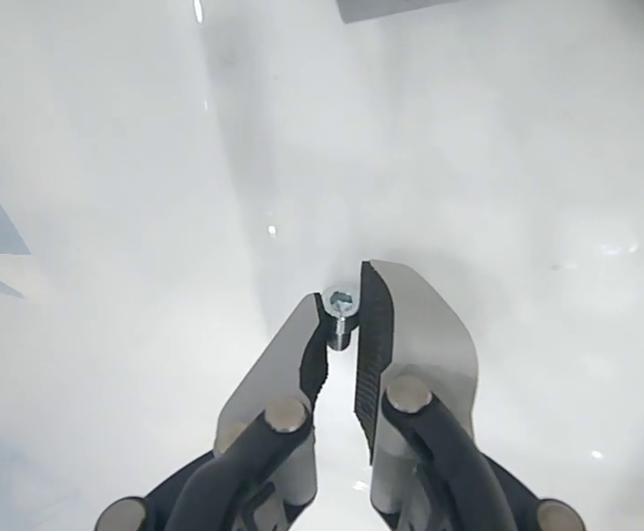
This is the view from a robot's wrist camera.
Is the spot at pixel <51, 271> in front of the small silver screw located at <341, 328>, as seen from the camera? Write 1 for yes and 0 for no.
0

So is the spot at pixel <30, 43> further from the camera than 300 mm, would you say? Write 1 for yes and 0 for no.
0

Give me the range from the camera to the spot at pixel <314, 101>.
10 cm.

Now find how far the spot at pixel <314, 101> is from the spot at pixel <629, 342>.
10 cm.

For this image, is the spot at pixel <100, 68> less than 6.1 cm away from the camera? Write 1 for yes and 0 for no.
0

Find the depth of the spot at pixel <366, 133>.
10 cm.

